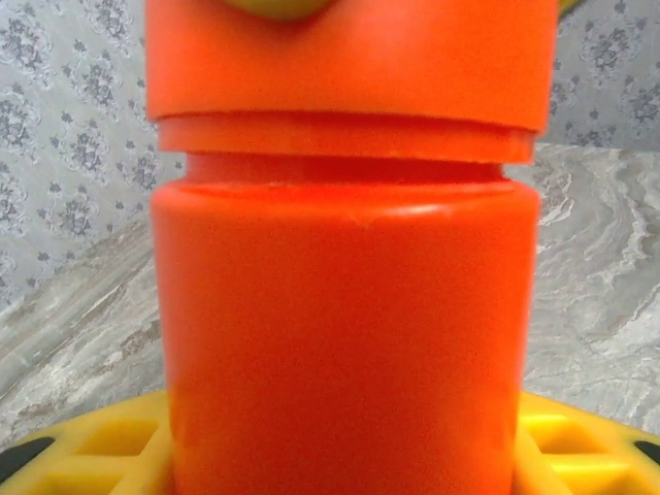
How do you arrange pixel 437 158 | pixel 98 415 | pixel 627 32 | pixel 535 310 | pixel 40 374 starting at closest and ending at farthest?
pixel 437 158, pixel 98 415, pixel 535 310, pixel 40 374, pixel 627 32

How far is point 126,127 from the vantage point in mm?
560

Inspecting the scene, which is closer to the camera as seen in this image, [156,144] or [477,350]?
[477,350]

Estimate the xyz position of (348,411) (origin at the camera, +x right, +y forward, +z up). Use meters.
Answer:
(0.002, 0.048, -0.019)

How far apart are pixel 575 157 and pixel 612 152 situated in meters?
0.044

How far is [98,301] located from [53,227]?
14.3 cm

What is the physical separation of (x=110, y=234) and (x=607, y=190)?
0.632 meters

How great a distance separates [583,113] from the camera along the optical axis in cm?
55.8

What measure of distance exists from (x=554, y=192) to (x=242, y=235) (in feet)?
1.607

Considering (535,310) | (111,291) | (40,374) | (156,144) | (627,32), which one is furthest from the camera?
(156,144)

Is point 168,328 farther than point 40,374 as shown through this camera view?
No

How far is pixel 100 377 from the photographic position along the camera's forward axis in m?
0.356

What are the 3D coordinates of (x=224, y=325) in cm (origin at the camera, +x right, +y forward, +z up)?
(-1.3, 4.7, -0.9)

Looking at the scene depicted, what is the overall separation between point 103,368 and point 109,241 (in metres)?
0.221

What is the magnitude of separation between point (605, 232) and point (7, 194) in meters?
0.644

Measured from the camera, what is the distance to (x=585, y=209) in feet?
1.388

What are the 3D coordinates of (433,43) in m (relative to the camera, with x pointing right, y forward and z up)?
(0.010, 0.040, 0.020)

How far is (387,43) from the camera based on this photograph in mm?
39

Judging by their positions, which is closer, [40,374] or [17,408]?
[17,408]

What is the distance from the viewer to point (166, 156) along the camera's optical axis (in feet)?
2.044

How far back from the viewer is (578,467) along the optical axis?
56 mm

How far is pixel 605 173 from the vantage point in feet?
1.532

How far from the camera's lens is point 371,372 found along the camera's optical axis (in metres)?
0.046
